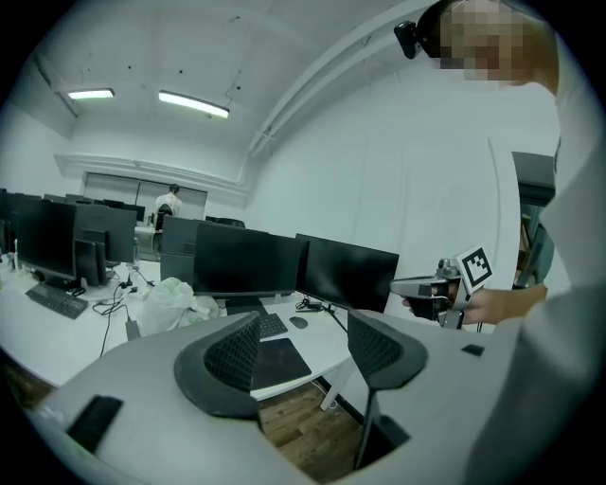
* **range delta the spot at pixel (326, 326) minus the spot at pixel (363, 368):** 2.2 ft
* **range the spot at pixel (208, 139) to the spot at pixel (232, 189):** 4.2 ft
* **depth reading for the spot at pixel (208, 139):** 7.7 ft
